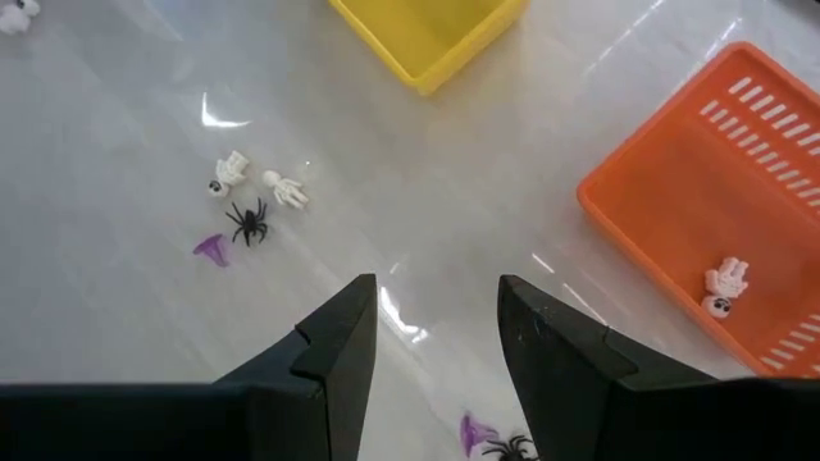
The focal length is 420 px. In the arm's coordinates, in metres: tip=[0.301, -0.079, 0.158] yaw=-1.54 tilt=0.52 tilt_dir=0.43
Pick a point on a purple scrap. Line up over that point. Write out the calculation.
Purple scrap: at (209, 247)
Going straight down, the gripper lands at: (481, 290)
Error right in the image ≈ -0.190 m
Error up in the image ≈ 0.028 m
Image right, in the arm's axes = (cos(yaw), sin(yaw)) = (cos(-1.54), sin(-1.54)) = (0.031, -1.000)
Image up, in the arm's axes = (-sin(yaw), cos(yaw)) = (1.000, 0.031)
Move = error right × image right + error up × image up = -0.190 × (0.031, -1.000) + 0.028 × (1.000, 0.031) = (0.022, 0.191) m
New position = tip + move = (0.301, -0.079) + (0.022, 0.191) = (0.323, 0.112) m
Length of the move = √(0.022² + 0.191²) = 0.192 m
Lined up before moving (within 0.02 m)? 0.192 ≥ 0.02, so no
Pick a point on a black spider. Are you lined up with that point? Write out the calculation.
Black spider: at (251, 224)
Going straight down, the gripper lands at: (481, 290)
Error right in the image ≈ -0.158 m
Error up in the image ≈ 0.044 m
Image right, in the arm's axes = (cos(yaw), sin(yaw)) = (cos(-1.54), sin(-1.54)) = (0.031, -1.000)
Image up, in the arm's axes = (-sin(yaw), cos(yaw)) = (1.000, 0.031)
Move = error right × image right + error up × image up = -0.158 × (0.031, -1.000) + 0.044 × (1.000, 0.031) = (0.039, 0.159) m
New position = tip + move = (0.301, -0.079) + (0.039, 0.159) = (0.340, 0.080) m
Length of the move = √(0.039² + 0.159²) = 0.164 m
Lined up (within 0.02 m)? 0.164 ≥ 0.02, so no
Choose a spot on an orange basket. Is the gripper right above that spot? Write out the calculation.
Orange basket: at (701, 194)
Going straight down, the gripper lands at: (481, 290)
Error right in the image ≈ 0.132 m
Error up in the image ≈ 0.058 m
Image right, in the arm's axes = (cos(yaw), sin(yaw)) = (cos(-1.54), sin(-1.54)) = (0.031, -1.000)
Image up, in the arm's axes = (-sin(yaw), cos(yaw)) = (1.000, 0.031)
Move = error right × image right + error up × image up = 0.132 × (0.031, -1.000) + 0.058 × (1.000, 0.031) = (0.062, -0.130) m
New position = tip + move = (0.301, -0.079) + (0.062, -0.130) = (0.363, -0.209) m
Length of the move = √(0.062² + (-0.130)²) = 0.144 m
Lined up (within 0.02 m)? 0.144 ≥ 0.02, so no
